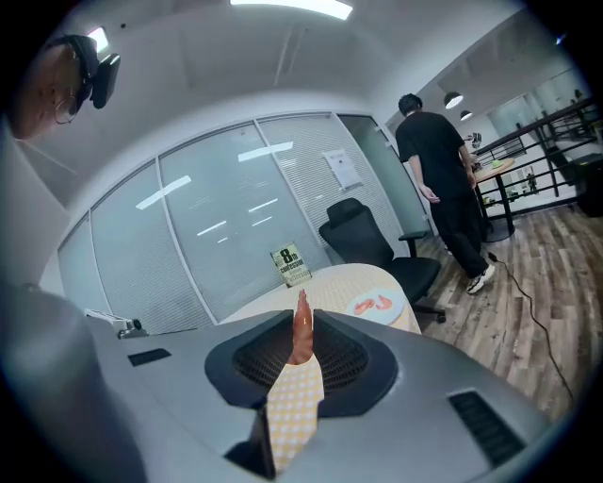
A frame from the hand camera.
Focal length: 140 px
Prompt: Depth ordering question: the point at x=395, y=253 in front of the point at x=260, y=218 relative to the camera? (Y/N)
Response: N

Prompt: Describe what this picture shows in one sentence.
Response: A wide-angle view from a gripper in an office shows a reddish-brown pointed object and a yellow-and-white checkered piece in front, with a round table holding a plate of reddish items, a black office chair, frosted glass partitions and a person in black standing on a wood-look floor.

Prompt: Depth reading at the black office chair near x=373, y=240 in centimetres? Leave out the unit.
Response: 113.0

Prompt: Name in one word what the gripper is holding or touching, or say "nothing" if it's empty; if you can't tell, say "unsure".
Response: Unsure

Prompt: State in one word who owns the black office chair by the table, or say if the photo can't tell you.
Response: Unknown

